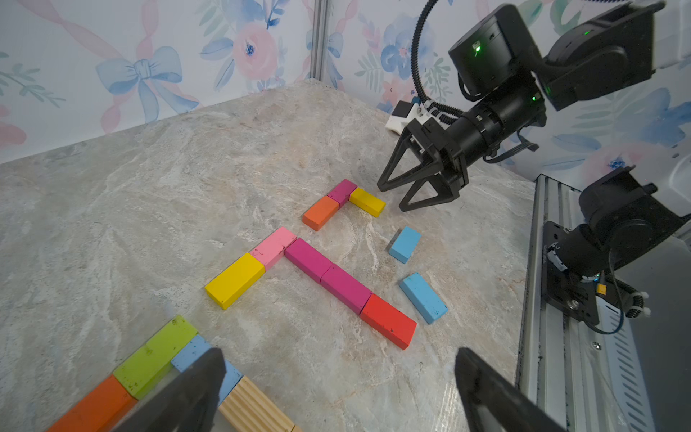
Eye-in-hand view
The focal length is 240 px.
**Question:** From the camera, how far is the yellow block located at (367, 202)?
**Answer:** 16.2 inches

**Question:** hmm, the yellow block located at (367, 202)... left of my hand or right?
**Answer:** right

